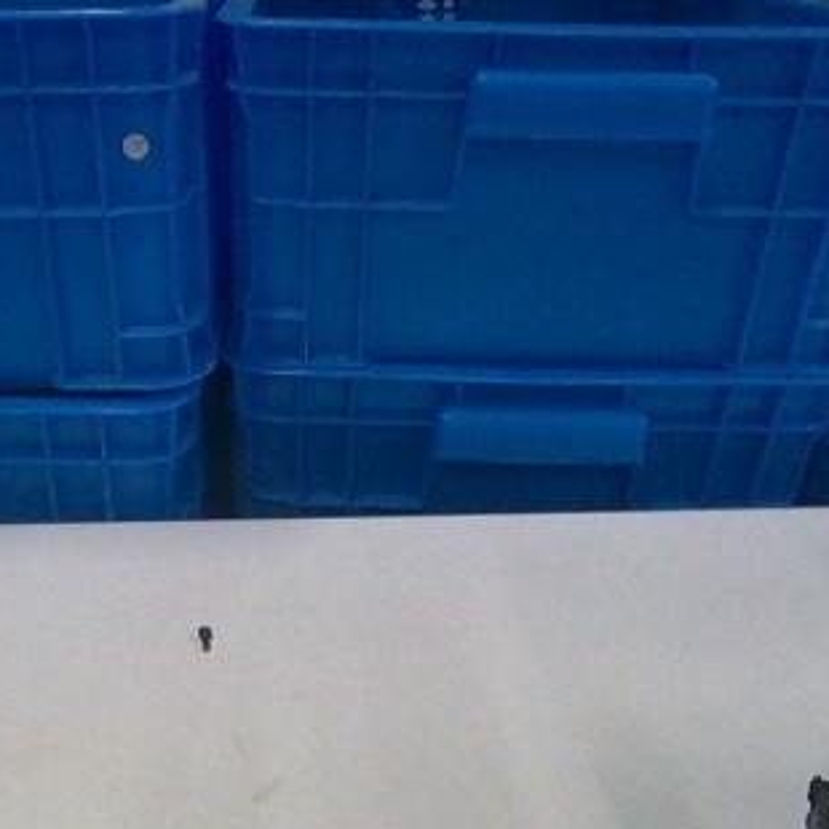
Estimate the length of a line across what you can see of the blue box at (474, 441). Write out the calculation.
Real size ~ 29.1 cm
Opposite edges: (239, 441), (814, 441)
Size in the image = 814 - 239 = 575 px
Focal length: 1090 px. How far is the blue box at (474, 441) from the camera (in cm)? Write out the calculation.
Depth = focal length * real size / size in the image = 1090 * 29.1 / 575 = 55.2 cm
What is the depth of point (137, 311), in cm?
47.1
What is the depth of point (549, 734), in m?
0.387
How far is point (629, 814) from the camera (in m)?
0.353
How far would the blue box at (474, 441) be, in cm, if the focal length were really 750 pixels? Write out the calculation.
Depth = focal length * real size / size in the image = 750 * 29.1 / 575 = 38.0 cm
